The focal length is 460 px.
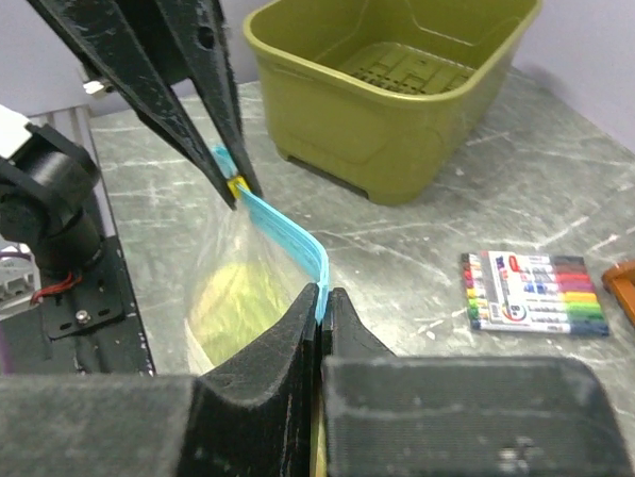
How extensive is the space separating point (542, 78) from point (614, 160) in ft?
0.69

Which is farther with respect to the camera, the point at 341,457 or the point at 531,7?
the point at 531,7

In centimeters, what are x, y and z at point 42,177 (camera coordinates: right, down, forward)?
(-23.1, -5.1, 39.9)

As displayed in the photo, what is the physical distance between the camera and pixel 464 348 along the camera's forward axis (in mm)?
448

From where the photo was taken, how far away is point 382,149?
49.3cm

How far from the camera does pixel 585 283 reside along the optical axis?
18.94 inches

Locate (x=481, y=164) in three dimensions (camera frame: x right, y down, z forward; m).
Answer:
(0.228, -0.103, 0.629)

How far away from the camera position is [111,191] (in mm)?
587

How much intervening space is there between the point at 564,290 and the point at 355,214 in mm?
248

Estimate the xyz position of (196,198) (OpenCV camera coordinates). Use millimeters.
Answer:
(-149, -49, 581)

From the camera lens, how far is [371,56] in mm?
769

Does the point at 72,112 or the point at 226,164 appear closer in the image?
the point at 226,164

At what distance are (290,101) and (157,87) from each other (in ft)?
1.05

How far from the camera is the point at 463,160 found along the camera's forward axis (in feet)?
2.08

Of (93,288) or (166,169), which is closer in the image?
(93,288)

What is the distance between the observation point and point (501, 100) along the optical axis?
734mm

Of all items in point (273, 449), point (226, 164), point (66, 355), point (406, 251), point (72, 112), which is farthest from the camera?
point (72, 112)

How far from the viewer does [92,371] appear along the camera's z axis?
1.410ft

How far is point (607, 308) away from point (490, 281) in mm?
131

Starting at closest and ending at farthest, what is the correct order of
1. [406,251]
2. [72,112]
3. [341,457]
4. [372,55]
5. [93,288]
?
[341,457] → [93,288] → [406,251] → [72,112] → [372,55]

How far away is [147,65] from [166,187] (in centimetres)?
41.7

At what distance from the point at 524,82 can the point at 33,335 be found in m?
0.79

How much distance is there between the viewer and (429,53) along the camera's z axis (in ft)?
2.52
